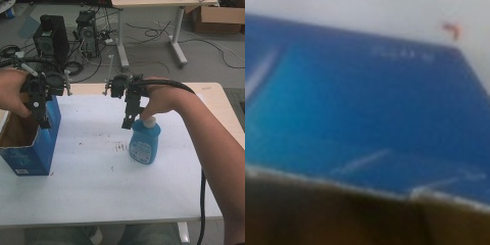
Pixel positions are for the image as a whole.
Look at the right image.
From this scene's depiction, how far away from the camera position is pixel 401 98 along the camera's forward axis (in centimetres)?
21.6

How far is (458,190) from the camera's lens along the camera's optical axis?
0.159m

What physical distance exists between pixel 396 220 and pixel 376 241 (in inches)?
0.98

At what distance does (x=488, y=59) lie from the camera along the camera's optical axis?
0.310m

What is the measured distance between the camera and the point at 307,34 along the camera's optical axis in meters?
0.274

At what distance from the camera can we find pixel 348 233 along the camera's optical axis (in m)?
0.290

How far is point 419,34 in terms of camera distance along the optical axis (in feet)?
0.988

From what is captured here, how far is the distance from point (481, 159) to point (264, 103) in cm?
7.2

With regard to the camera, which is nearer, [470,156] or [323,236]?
[470,156]

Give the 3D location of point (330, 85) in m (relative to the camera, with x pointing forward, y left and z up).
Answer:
(0.213, 0.015, 0.014)

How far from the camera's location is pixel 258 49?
236 millimetres

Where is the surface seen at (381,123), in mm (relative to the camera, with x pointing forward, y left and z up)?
(189, -4, 0)

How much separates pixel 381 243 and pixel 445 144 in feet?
0.392

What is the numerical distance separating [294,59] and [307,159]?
88 mm

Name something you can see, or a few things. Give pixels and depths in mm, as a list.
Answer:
- box [304,116]: 182 mm

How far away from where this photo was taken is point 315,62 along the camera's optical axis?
0.767 ft

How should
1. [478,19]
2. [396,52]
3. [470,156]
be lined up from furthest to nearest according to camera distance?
[478,19] → [396,52] → [470,156]
